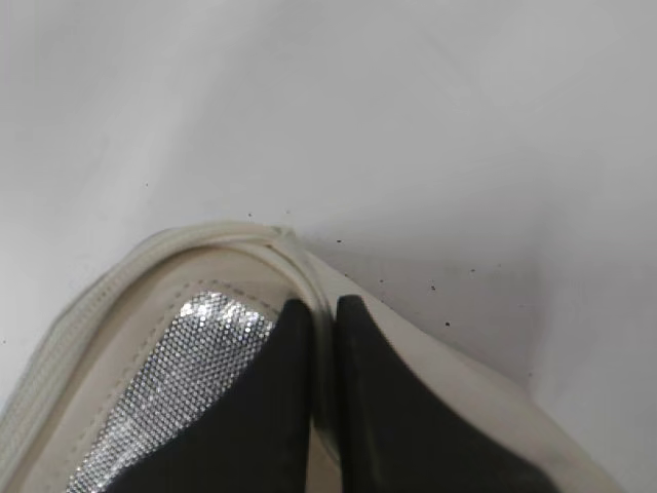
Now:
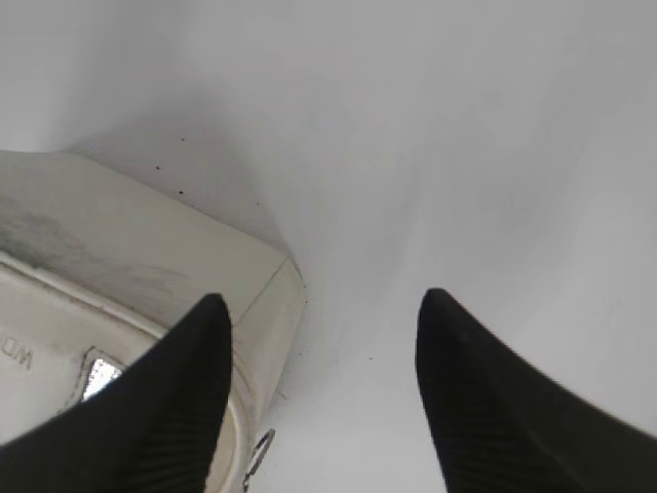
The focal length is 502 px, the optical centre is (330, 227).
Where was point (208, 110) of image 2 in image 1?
[508, 260]
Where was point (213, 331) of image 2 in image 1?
on the gripper
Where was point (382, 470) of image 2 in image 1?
out of view
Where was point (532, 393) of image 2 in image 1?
on the gripper
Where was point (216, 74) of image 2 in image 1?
[532, 228]
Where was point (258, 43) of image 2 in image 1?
[592, 217]
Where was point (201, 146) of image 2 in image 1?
[484, 292]
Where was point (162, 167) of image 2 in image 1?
[431, 295]
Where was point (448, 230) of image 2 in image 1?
out of view
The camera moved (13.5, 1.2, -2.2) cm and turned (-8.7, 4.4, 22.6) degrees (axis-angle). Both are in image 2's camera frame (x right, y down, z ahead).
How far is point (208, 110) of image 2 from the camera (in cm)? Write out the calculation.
Same point in image 1: (508, 260)
Lens distortion: small
With the camera's turn undone = (508, 260) rotated by (8.7, -4.4, -22.6) degrees = (453, 123)
Parallax in x = 453 − 208 = 245 px
Pixels from centre = 453 − 330 = 123 px
Depth = (focal length × move right − pixels from centre × move ahead) / parallax = (502 × 13.5 − 123 × (-2.2)) / 245 = (6777 − (-270.6)) / 245 = 7047.6 / 245 = 28.8 cm
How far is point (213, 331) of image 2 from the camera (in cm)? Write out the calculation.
Same point in image 1: it moves with the camera, so can't triangulate
Depth by eye ≈ 10.2 cm
